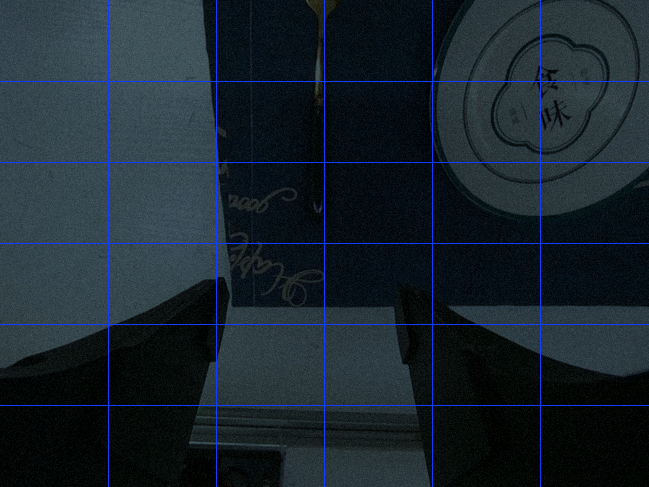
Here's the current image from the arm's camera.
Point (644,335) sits 366 millimetres from the camera.
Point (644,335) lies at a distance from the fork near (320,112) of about 360 millimetres.
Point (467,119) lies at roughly 265 millimetres from the camera.
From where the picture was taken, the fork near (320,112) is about 259 millimetres away.
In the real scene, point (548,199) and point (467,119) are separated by 88 millimetres, point to point.
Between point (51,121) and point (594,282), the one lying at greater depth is point (594,282).
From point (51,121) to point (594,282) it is 428 millimetres.
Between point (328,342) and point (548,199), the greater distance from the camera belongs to point (328,342).
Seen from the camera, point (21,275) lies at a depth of 312 millimetres.
